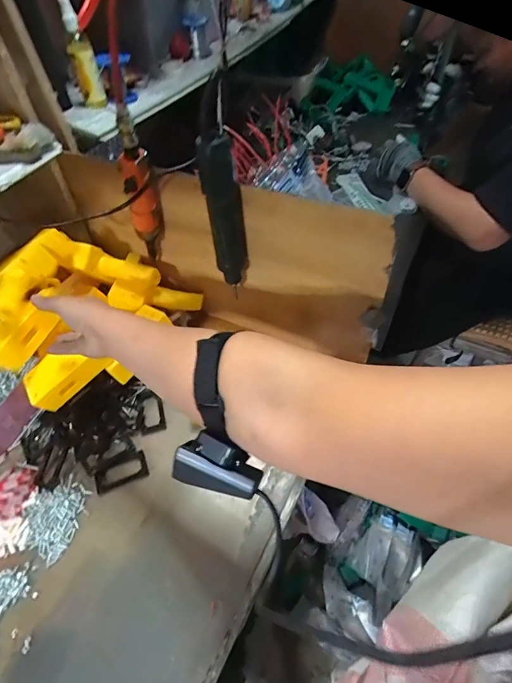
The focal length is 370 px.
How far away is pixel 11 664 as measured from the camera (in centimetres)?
39.1

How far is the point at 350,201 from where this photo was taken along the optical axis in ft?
3.280

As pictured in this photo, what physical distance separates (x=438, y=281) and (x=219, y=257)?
805 millimetres

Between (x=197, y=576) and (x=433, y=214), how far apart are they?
809 mm

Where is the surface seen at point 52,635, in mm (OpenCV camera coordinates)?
(-235, 338, 408)

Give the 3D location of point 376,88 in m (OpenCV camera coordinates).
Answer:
(0.496, -1.039, 1.602)

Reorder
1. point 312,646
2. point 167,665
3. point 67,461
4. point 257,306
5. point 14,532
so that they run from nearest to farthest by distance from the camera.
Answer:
point 167,665, point 14,532, point 67,461, point 257,306, point 312,646

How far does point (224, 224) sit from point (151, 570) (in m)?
0.464

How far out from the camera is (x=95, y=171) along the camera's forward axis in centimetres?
62.6

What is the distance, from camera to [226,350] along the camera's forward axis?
0.287 meters

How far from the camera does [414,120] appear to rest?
48.27 inches

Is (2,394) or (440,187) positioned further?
(440,187)

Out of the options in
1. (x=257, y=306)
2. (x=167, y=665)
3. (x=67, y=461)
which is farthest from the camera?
(x=257, y=306)

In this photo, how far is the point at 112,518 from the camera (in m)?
0.490

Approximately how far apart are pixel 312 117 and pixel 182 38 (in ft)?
1.733

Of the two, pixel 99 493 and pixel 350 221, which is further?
pixel 99 493

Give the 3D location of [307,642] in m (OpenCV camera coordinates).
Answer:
(0.140, 0.816, 0.982)

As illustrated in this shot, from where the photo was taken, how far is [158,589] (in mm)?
433

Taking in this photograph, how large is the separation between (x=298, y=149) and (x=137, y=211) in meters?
0.266

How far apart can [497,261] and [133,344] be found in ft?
3.266

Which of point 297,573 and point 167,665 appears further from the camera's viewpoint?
point 297,573

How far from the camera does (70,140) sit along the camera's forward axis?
25.50 inches

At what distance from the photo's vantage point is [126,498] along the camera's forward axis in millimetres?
507
